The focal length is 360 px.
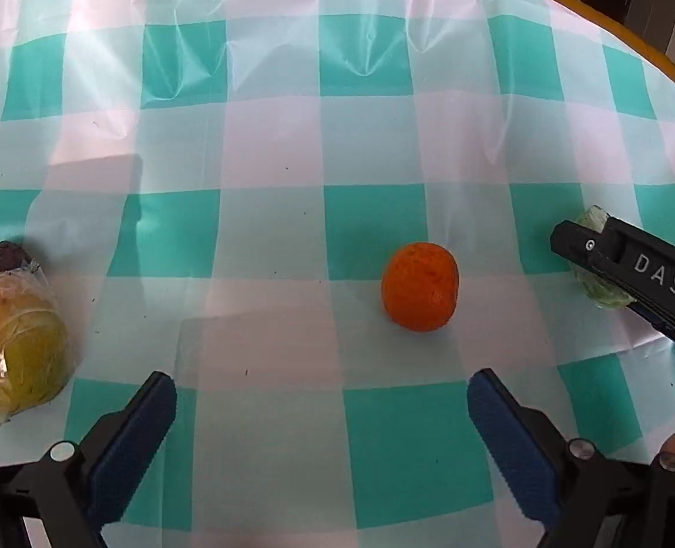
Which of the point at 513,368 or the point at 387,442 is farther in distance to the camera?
the point at 513,368

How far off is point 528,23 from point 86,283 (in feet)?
1.010

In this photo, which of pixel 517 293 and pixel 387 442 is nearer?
pixel 387 442

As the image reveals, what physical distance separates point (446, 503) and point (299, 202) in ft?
0.528

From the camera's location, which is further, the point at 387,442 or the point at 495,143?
the point at 495,143

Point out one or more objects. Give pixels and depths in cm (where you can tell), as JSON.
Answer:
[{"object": "green fruit", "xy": [591, 219], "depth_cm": 16.3}, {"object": "orange", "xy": [420, 286], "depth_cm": 14.4}, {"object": "yellow wrapped fruit", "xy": [8, 349]}]

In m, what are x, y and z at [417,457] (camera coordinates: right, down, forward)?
(0.031, 0.070, 0.123)

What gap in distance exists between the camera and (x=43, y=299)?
4.36 inches

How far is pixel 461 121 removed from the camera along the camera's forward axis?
194mm

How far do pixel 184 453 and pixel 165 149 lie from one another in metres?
0.165

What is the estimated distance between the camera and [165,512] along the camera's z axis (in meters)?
0.095

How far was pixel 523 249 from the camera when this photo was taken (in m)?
0.192

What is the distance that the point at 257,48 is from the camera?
184 mm

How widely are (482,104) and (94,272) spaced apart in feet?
0.783

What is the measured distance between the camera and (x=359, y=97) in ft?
0.648

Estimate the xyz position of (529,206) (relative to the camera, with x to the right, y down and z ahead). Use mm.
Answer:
(117, -41, 195)

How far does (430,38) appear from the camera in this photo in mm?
187

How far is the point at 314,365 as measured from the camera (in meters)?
0.144
